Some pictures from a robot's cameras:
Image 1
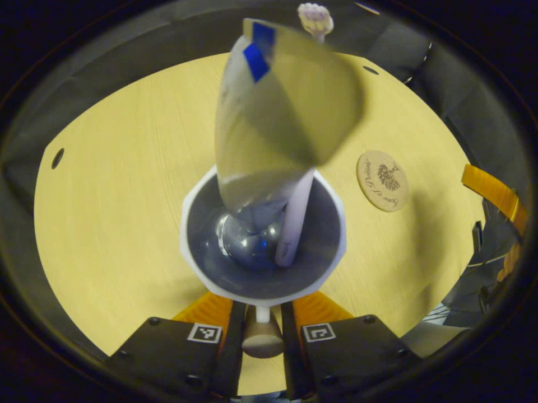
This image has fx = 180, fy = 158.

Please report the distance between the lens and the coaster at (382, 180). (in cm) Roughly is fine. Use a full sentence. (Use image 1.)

From the lens, the coaster at (382, 180) is about 22 centimeters away.

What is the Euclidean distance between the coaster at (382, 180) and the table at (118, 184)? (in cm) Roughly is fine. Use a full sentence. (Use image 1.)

The actual distance between the coaster at (382, 180) and the table at (118, 184) is close to 38 centimeters.

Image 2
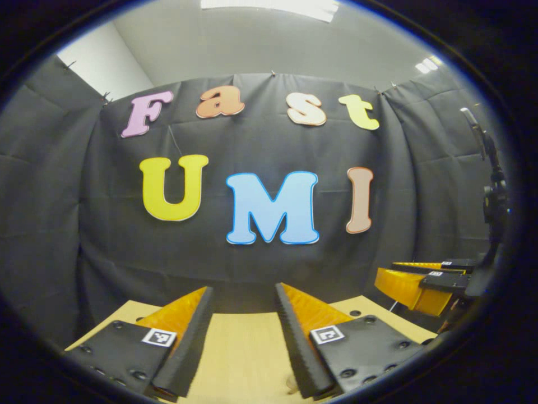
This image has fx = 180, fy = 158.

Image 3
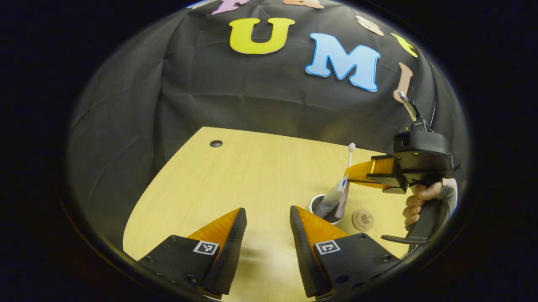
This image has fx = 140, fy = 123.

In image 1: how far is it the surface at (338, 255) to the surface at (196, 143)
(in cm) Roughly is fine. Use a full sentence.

distance from the surface at (338, 255) to the surface at (196, 143) is roughly 22 centimeters

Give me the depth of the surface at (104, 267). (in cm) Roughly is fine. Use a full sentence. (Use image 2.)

The z-distance from the camera to the surface at (104, 267) is 43 centimeters.

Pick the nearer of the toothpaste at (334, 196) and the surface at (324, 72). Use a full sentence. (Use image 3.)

From the camera's viewpoint, the closer of the toothpaste at (334, 196) and the surface at (324, 72) is the toothpaste at (334, 196).

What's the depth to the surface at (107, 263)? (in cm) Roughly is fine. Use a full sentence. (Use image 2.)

The distance from the camera to the surface at (107, 263) is 44 centimeters.

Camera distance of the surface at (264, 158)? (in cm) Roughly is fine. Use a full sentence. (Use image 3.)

The camera sees the surface at (264, 158) at a depth of 51 centimeters.

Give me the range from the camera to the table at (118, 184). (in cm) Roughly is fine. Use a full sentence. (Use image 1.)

In camera coordinates, the table at (118, 184) has a depth of 18 centimeters.

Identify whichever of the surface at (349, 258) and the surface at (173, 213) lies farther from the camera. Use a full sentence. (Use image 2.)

As for the surface at (349, 258) and the surface at (173, 213), the farther away is the surface at (349, 258).

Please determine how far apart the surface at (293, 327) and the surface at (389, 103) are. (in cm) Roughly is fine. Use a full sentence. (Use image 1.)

distance from the surface at (293, 327) to the surface at (389, 103) is roughly 50 centimeters

